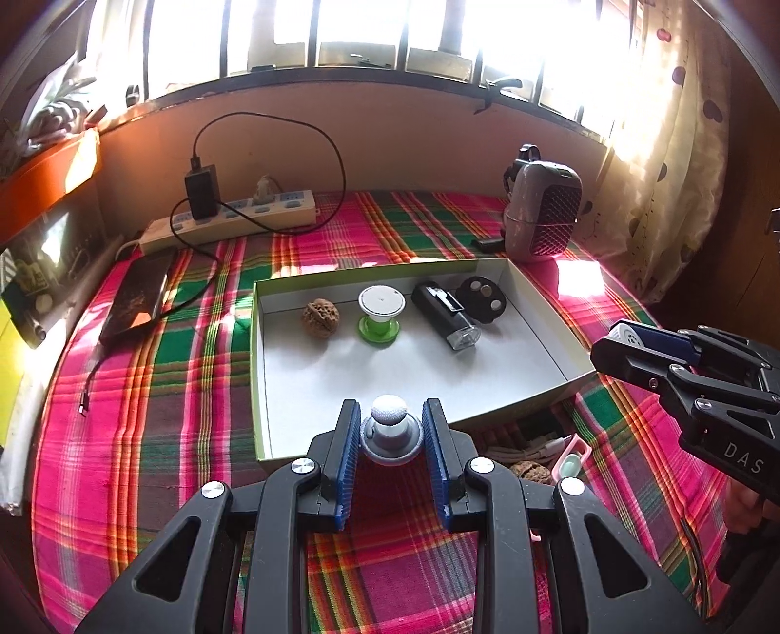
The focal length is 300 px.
If the green-and-white spool were turned to face the dark phone, would it be facing to the right or left in the photo?
[a] right
[b] left
-> b
If a scanner swept across the photo starting from its left edge, which would it reach first, the dark phone or the black flashlight?
[a] the dark phone
[b] the black flashlight
-> a
For an observer opposite the camera and looking at it, does the black flashlight appear to the right of the walnut?
[a] no
[b] yes
-> a
